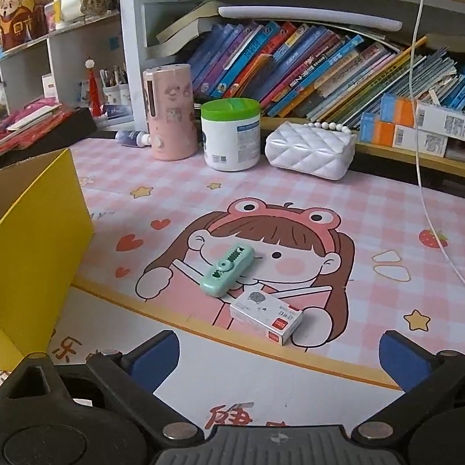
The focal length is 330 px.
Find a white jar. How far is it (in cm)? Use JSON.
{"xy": [230, 122], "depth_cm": 44.6}
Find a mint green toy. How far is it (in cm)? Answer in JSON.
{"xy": [218, 279], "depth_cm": 29.6}
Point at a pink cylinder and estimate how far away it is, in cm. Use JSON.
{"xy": [168, 84], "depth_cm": 45.7}
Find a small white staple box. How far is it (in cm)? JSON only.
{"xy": [275, 319], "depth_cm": 26.0}
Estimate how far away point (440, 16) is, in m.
0.42
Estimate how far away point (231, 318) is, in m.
0.28
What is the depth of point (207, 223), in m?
0.39
